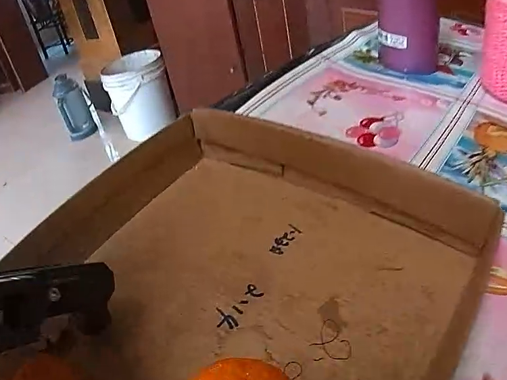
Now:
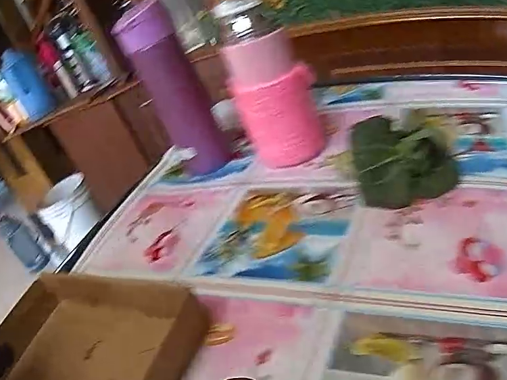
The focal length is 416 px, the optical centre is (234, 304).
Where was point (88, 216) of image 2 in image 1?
[155, 94]
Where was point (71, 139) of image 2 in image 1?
[161, 11]
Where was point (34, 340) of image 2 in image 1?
[158, 201]
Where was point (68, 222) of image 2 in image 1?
[131, 95]
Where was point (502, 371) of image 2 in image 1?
out of view
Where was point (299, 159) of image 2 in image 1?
out of view
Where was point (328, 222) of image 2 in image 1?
out of view
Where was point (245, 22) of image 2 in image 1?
out of view
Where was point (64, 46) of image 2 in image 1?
out of view
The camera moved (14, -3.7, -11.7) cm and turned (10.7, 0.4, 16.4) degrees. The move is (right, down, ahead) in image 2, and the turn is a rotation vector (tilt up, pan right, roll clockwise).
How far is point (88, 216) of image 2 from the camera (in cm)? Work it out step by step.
Same point in image 1: (155, 94)
Lens distortion: too large to triangulate
Depth ≈ 188.6 cm
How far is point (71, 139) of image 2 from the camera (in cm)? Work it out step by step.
Same point in image 1: (161, 11)
Lens distortion: too large to triangulate
Depth ≈ 155.6 cm
